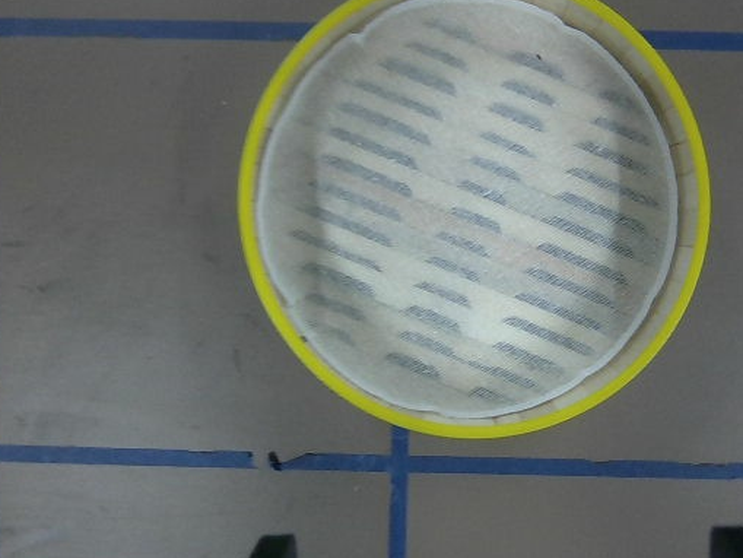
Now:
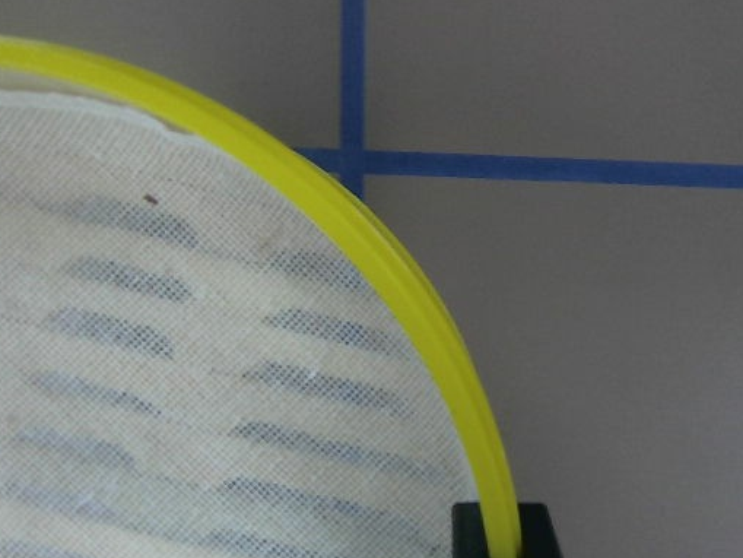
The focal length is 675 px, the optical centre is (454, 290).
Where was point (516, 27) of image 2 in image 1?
out of view
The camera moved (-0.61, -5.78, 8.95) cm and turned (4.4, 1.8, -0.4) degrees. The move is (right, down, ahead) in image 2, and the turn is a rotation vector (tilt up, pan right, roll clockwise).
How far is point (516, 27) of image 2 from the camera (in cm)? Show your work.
Match in image 1: out of view, so can't triangulate
Estimated depth ≈ 28.2 cm
